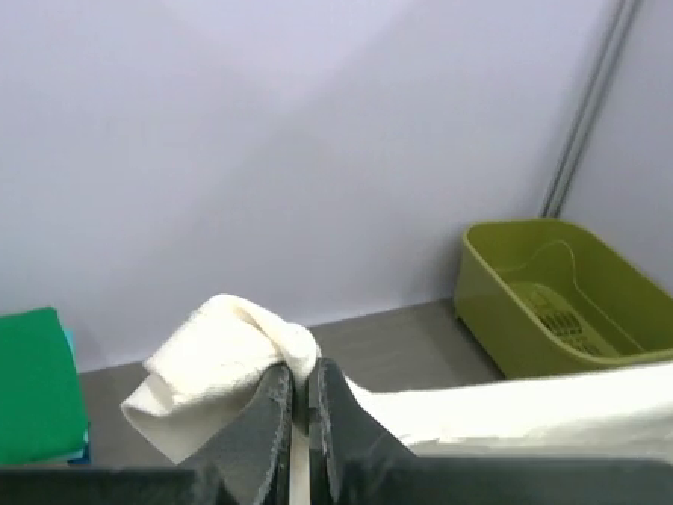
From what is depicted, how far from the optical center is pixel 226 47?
74.5cm

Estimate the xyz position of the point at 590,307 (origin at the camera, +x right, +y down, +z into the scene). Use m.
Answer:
(0.479, 0.105, 1.127)

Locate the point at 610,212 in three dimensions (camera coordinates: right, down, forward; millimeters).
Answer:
(490, -71, 1079)

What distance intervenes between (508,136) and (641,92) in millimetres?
216

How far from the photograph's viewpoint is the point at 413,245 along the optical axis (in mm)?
1083

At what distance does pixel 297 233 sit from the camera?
0.95 metres

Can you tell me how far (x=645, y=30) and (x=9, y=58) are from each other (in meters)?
0.92

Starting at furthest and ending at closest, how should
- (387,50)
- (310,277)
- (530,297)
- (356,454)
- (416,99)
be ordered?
(530,297)
(310,277)
(416,99)
(387,50)
(356,454)

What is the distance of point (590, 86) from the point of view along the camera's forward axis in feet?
3.45

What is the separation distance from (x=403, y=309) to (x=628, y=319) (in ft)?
1.30

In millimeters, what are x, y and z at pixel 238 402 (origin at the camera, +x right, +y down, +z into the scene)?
(-25, 38, 149)

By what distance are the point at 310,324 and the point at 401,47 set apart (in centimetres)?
49.3

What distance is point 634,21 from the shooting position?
3.228ft

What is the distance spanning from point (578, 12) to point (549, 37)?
0.189 ft

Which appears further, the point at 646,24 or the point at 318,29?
the point at 646,24

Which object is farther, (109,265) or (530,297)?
(530,297)

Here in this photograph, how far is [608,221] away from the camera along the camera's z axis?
42.71 inches

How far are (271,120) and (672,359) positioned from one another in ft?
2.19

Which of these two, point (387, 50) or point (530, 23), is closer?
point (387, 50)

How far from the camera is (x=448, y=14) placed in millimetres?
856

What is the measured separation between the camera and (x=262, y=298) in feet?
3.27

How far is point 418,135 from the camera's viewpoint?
952mm

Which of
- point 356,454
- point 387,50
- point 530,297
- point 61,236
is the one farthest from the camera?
point 530,297
